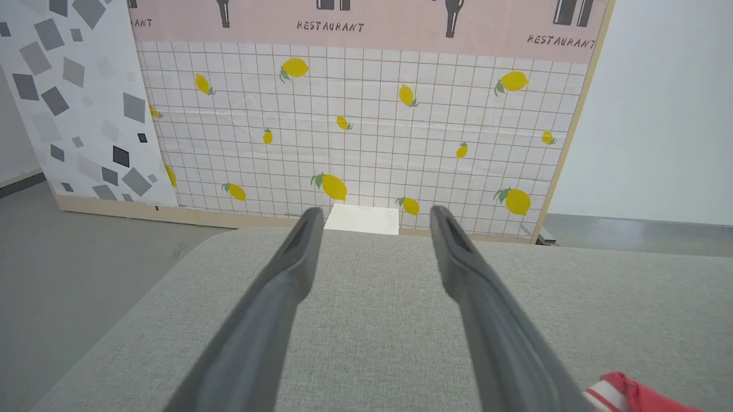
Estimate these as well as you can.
Let me know the depth of the garment seen at (624,391). Give it in centimetres. Just the number.

18.6

What distance is the spot at (605,340) from the camera at? Give it in centimetres. Just the number.

25.1

Measure the straight-line distance from the lemon-print wall panel seen at (367,125) to the garment seen at (624,391). Give it in centimetres. Just the number.

75.2

I want to know how far the spot at (409,50) is from the camera. Give it in centimetres. Just the number.

73.2

Depth reading at the lemon-print wall panel seen at (367,125)? Give it in centimetres. Just the number.

82.8

